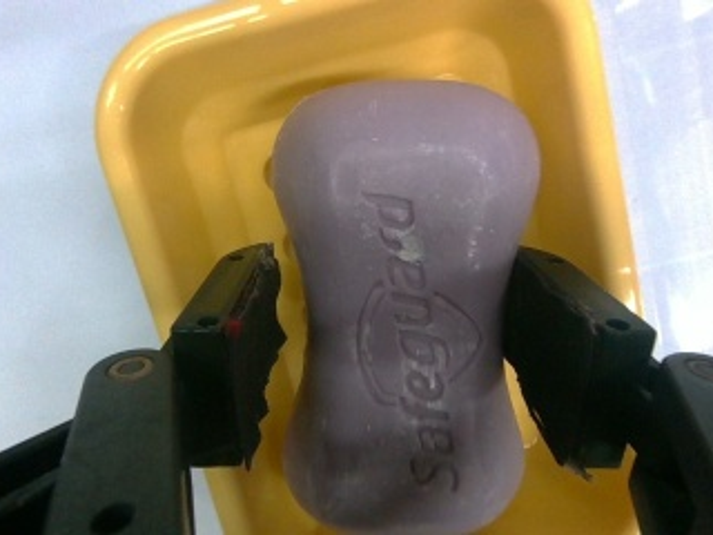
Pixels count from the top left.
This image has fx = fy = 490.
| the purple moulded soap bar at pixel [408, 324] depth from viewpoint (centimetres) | 7.9 |
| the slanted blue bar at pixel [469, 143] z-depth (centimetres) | No slanted blue bar in view |
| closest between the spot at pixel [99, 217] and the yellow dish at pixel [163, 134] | yellow dish at pixel [163, 134] |
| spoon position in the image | No spoon in this image |
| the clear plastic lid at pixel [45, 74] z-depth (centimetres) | Clear plastic lid not found |
